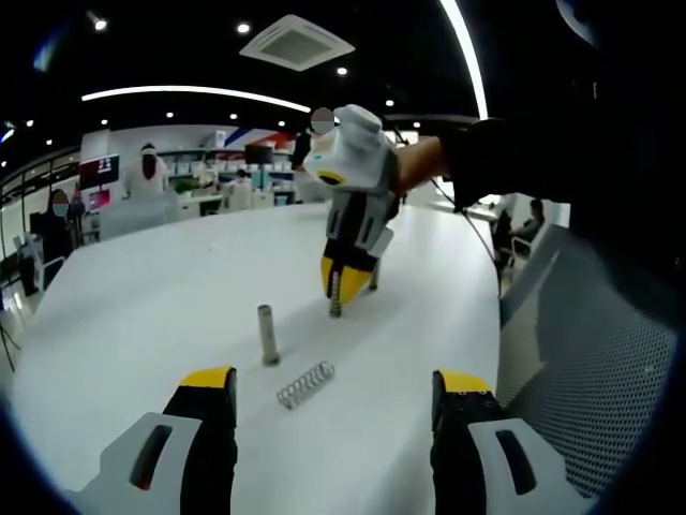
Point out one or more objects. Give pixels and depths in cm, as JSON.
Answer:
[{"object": "bare pin", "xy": [266, 334], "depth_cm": 17.4}, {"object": "loose spring", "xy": [306, 384], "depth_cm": 16.9}]

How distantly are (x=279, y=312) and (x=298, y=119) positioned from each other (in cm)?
590.3

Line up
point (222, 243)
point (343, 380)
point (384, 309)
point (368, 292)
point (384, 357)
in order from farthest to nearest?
point (222, 243) > point (368, 292) > point (384, 309) > point (384, 357) > point (343, 380)

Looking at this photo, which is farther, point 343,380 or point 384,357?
point 384,357

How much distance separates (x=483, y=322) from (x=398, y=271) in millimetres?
196

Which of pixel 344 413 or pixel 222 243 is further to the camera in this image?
pixel 222 243

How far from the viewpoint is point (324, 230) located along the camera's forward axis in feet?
2.48

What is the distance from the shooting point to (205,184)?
2.98 metres

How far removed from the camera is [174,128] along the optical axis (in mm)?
2924

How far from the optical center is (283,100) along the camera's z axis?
136.57 inches

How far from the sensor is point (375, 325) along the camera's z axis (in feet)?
0.85

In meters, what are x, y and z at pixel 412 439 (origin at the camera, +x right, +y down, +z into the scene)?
(0.050, 0.123, 0.120)

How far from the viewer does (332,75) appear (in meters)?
2.81

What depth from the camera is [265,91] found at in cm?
316.5

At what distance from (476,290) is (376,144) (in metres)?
0.32

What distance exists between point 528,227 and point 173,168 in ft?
20.75

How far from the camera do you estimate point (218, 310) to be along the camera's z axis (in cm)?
25.9

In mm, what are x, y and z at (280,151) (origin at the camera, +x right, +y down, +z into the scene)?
(-1459, -2709, 4830)
